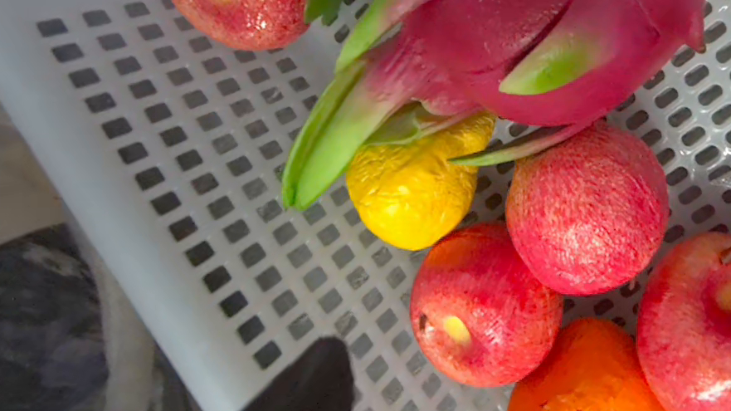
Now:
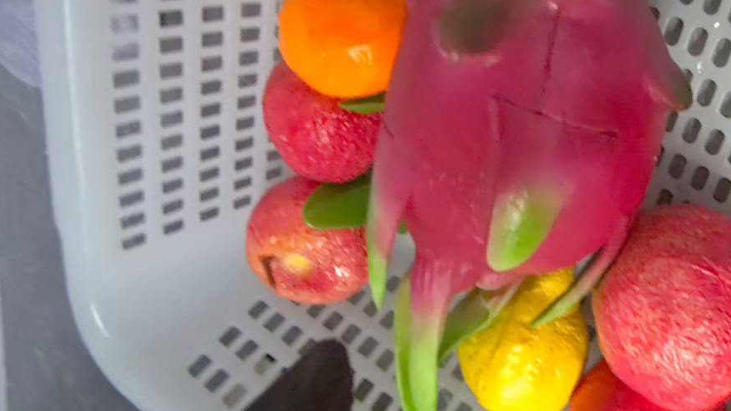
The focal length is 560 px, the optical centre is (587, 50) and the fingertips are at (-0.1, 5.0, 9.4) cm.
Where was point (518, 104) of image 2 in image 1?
out of view
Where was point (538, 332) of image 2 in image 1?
[446, 172]
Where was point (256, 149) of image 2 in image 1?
out of view
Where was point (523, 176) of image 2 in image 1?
[589, 23]
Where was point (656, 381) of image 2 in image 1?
[557, 252]
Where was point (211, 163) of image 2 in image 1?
out of view
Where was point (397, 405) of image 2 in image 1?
[261, 173]
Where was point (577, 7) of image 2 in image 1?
out of view
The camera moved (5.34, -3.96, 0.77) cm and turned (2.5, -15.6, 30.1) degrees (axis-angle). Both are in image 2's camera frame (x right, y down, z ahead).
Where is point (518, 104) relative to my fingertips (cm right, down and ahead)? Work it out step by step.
Match in image 1: out of view, so can't triangulate
Depth by eye ≈ 14.2 cm
Right of the camera = (x − centre x) × depth / focal length = (518 − 587) × 14.2 / 560 = -1.7 cm
Down from the camera = (y − centre y) × depth / focal length = (104 − 50) × 14.2 / 560 = 1.4 cm
From the fingertips = (right, down, depth) − fingertips = (-1.7, 1.4, 14.2) − (-0.1, 5.0, 9.4) = (-1.6, -3.6, 4.8) cm
Between the fingers? no
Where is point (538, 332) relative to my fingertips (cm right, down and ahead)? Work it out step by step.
Match in image 1: (446, 172)
Lens distortion: small
Without the rotation = (446, 172) rotated by (-2.5, 15.6, -30.1) degrees = (680, 210)
Disparity in x = 680 − 538 = 142 px
Pixels from centre = 680 − 587 = 93 px
Depth = (focal length × move right − pixels from centre × move ahead) / disparity = (560 × 5.34 − 93 × 0.77) / 142 = (2990.4 − 71.61) / 142 = 2918.79 / 142 = 20.6 cm
Right of the camera ≈ -1.8 cm
Down from the camera ≈ 9.7 cm
From the fingertips = (right, down, depth) − fingertips = (-1.8, 9.7, 20.6) − (-0.1, 5.0, 9.4) = (-1.7, 4.7, 11.2) cm
Between the fingers? no
